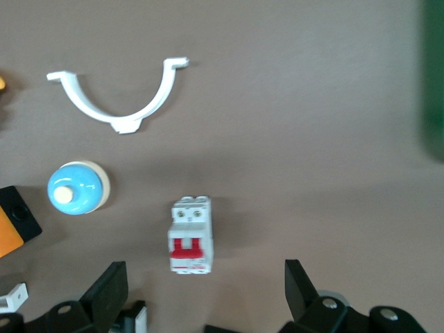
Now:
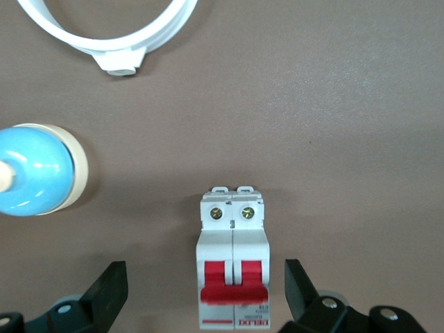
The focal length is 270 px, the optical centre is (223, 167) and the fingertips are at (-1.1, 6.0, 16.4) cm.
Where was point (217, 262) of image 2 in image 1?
[179, 239]
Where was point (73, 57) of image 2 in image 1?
[100, 123]
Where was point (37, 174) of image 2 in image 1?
[84, 192]
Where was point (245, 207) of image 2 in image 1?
[196, 210]
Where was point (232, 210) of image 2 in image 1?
[189, 212]
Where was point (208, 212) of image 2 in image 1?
[176, 213]
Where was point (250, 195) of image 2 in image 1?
[200, 203]
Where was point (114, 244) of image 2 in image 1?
[126, 230]
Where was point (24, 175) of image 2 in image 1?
[77, 193]
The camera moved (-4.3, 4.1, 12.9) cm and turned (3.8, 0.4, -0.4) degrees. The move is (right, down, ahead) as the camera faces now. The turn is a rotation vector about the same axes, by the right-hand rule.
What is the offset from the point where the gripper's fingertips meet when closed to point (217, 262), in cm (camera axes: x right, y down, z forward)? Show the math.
In image 1: (179, 239)
Lens distortion: small
Corrected for the turn = (179, 239) rotated by (-3.8, -0.4, 0.4) degrees = (176, 258)
Parallax in x = 176 − 217 = -41 px
Pixels from centre = 176 − 223 = -47 px
Depth = (focal length × move right − pixels from centre × move ahead) / parallax = (270 × (-4.3) − (-47) × 12.9) / (-41) = (-1161 − (-606.3)) / (-41) = -554.7 / (-41) = 13.5 cm
Right of the camera = (x − centre x) × depth / focal length = (217 − 223) × 13.5 / 270 = -0.3 cm
Down from the camera = (y − centre y) × depth / focal length = (262 − 167) × 13.5 / 270 = 4.8 cm
Offset = (right, down, depth) − fingertips = (-0.3, 4.8, 13.5) − (-1.1, 6.0, 16.4) = (0.8, -1.2, -2.9) cm
Is that point where the fingertips would close? maybe
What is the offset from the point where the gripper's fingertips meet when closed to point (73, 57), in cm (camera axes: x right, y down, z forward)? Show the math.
In image 1: (100, 123)
Lens distortion: small
Corrected for the turn = (100, 123) rotated by (-3.8, -0.4, 0.4) degrees = (99, 140)
Parallax in y = 140 − 57 = 83 px
Pixels from centre = 140 − 167 = -27 px
Depth = (focal length × move down − pixels from centre × move ahead) / parallax = (270 × 4.1 − (-27) × 12.9) / 83 = (1107 − (-348.3)) / 83 = 1455.3 / 83 = 17.5 cm
Right of the camera ≈ -9.8 cm
Down from the camera ≈ -7.3 cm
Offset = (right, down, depth) − fingertips = (-9.8, -7.3, 17.5) − (-1.1, 6.0, 16.4) = (-8.7, -13.3, 1.1) cm
Is that point where the fingertips would close? no
